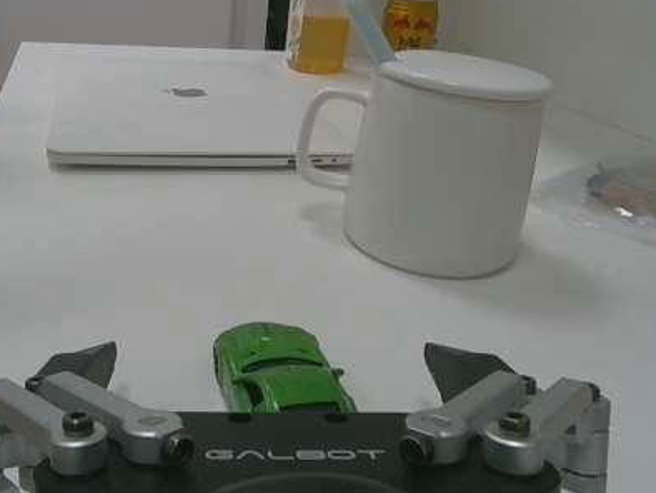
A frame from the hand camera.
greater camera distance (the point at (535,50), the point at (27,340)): the point at (535,50)
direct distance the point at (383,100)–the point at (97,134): 0.219m
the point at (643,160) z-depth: 0.502m
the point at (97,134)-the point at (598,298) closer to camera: the point at (598,298)
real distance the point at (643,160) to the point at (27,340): 0.442m
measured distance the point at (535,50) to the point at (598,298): 0.514m
